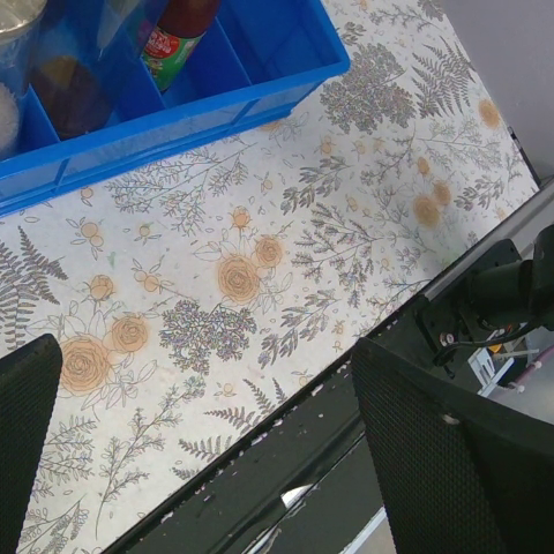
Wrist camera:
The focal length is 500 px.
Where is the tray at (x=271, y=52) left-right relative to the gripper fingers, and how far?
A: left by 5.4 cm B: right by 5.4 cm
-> B
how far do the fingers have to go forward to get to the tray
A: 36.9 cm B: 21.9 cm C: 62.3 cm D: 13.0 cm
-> A
